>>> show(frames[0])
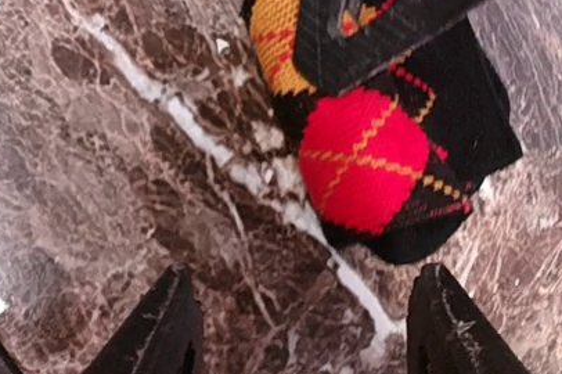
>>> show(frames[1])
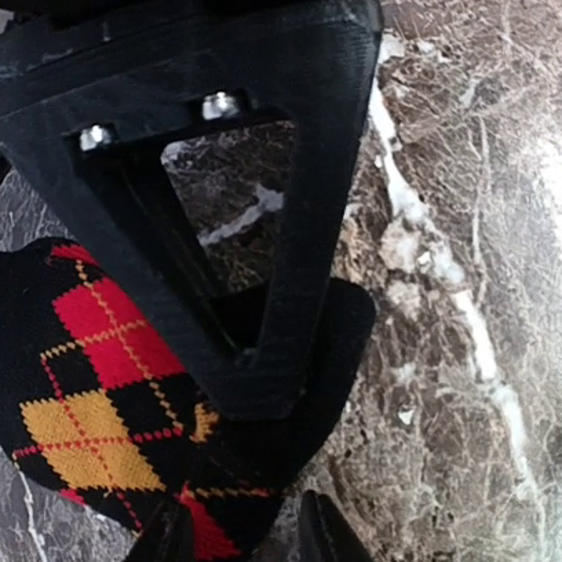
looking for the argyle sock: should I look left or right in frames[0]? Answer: right
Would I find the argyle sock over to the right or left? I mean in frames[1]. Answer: left
